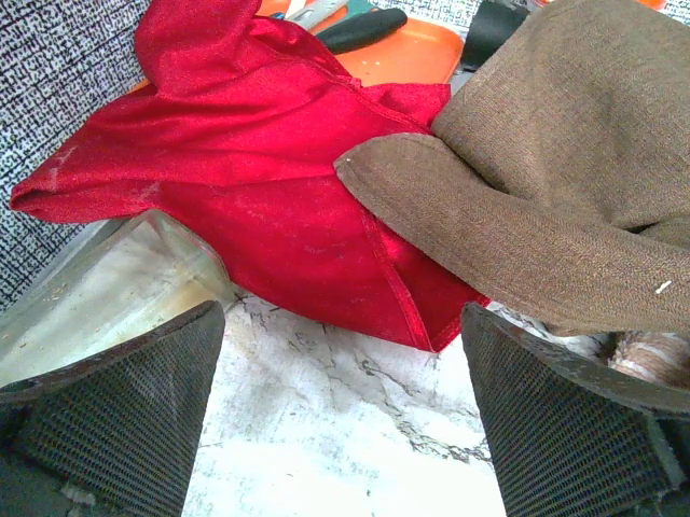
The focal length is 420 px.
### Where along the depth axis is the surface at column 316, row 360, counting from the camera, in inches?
Around 8.8 inches

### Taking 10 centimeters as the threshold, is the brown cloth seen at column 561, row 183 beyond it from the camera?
Yes

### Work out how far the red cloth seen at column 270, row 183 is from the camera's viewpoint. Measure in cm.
Around 26.8 centimeters

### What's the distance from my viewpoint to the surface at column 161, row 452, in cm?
Around 10.1 centimeters

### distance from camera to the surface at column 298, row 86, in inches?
Around 12.9 inches

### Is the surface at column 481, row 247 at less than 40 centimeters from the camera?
Yes

